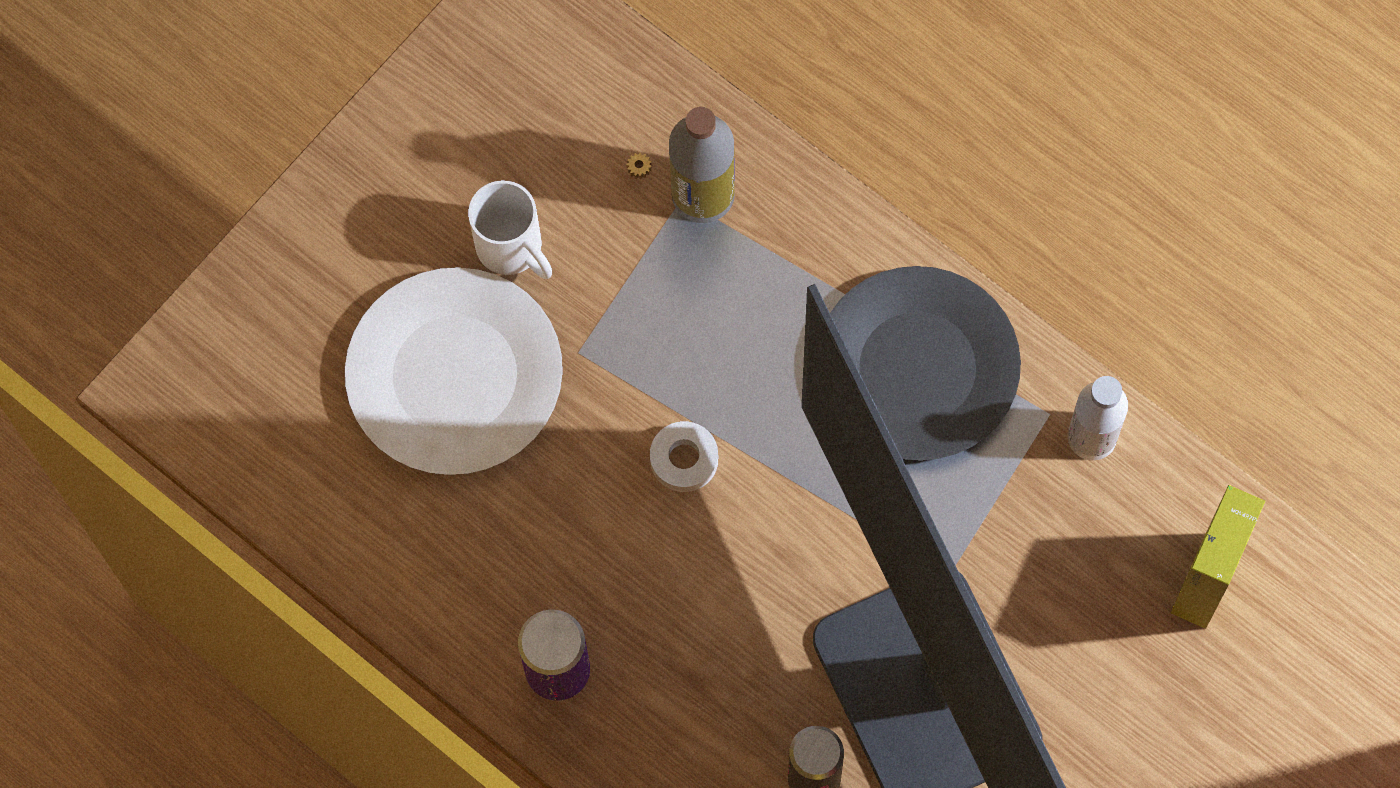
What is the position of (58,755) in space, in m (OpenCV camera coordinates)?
(-0.771, 0.435, 4.187)

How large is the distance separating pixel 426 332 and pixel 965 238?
0.970 meters

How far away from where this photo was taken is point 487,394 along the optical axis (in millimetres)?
3616

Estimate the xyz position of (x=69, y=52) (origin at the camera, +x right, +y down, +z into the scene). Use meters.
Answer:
(-0.808, -0.438, 4.467)

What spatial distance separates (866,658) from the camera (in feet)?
11.541

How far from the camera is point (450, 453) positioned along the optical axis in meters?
3.588

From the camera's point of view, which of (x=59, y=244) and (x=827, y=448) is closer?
(x=827, y=448)

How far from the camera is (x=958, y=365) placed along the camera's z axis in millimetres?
3618

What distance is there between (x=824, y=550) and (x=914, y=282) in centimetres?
30.1

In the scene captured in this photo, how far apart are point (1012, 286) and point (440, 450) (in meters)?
1.025

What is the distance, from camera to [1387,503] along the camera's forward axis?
426.0 centimetres

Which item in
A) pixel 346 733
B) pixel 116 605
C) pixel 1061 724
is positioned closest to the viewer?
pixel 1061 724

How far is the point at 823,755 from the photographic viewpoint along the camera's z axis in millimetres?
3363

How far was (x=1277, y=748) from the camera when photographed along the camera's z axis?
349.5cm

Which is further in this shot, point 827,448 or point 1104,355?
point 1104,355

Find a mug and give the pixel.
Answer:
(507, 229)

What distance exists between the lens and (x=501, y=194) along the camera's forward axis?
142.56 inches

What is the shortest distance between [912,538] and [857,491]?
204 mm
